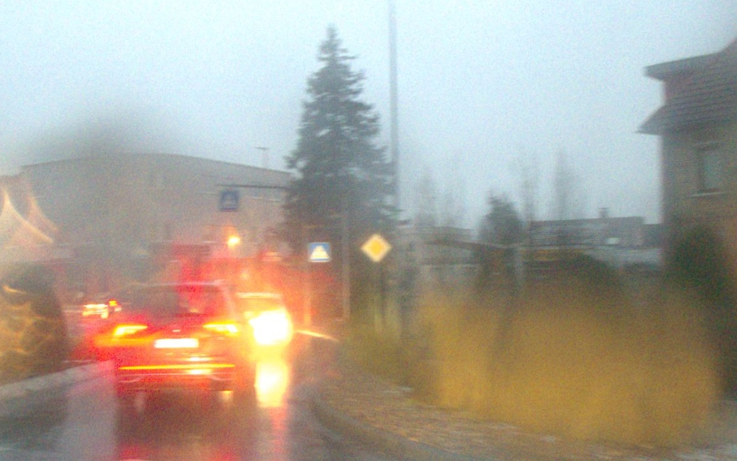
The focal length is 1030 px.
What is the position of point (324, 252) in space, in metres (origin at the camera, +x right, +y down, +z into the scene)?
(-1.84, 0.88, 43.05)

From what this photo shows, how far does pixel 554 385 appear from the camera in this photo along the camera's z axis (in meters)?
10.7

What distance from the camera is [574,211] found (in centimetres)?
2265

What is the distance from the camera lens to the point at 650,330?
31.3 ft

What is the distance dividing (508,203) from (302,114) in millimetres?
31146

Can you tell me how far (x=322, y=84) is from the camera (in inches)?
2220

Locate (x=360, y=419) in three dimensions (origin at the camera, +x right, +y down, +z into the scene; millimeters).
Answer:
(-89, 1993, 11364)

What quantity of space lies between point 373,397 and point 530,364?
329 cm

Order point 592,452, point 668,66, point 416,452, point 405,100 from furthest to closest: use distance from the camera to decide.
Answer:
point 668,66
point 405,100
point 416,452
point 592,452

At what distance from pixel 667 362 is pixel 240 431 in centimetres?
579

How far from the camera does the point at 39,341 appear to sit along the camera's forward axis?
18229 mm

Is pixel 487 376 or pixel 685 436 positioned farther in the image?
pixel 487 376

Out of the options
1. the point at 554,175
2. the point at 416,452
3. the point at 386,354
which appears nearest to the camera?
the point at 416,452

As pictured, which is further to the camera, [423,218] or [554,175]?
[423,218]

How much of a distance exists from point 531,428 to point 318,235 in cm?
3293

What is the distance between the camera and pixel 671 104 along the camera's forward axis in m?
37.5

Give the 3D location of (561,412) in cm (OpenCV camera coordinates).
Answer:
(193, 173, 1037)

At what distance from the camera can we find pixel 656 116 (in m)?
37.5

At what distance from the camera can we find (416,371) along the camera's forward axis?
15.5 metres

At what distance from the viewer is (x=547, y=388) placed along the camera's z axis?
10374 millimetres

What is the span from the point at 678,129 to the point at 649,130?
3.20 ft

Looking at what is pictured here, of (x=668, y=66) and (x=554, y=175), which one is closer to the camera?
(x=554, y=175)

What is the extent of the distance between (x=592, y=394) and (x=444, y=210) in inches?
732
